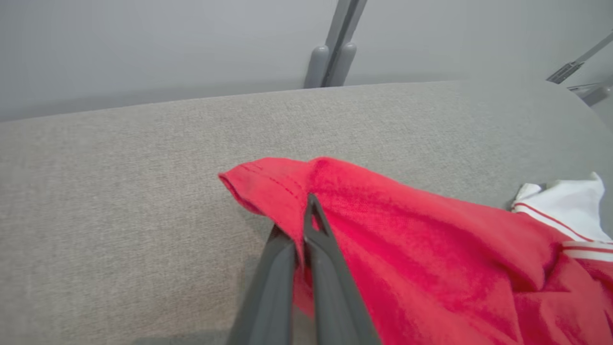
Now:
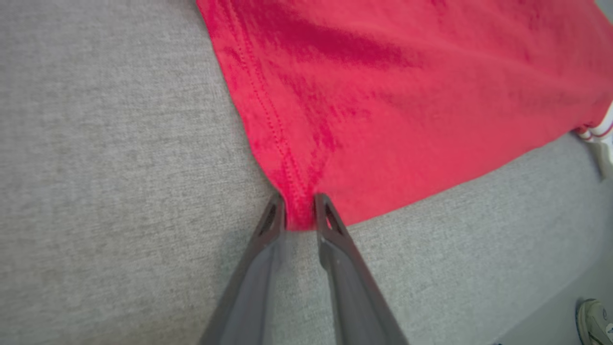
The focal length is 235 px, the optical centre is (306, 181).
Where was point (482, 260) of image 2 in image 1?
out of view
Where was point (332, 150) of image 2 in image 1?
out of view
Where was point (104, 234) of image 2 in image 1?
out of view
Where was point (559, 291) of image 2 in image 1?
out of view
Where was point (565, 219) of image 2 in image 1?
out of view
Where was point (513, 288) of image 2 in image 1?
out of view
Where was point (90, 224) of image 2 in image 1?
out of view
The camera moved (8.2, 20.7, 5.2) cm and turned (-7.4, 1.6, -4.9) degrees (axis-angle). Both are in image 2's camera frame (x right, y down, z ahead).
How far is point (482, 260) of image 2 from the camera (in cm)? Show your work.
Same point in image 1: out of view, so can't triangulate
Estimated depth ≈ 14.4 cm
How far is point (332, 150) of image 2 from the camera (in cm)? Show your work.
Same point in image 1: out of view, so can't triangulate
Estimated depth ≈ 11.2 cm
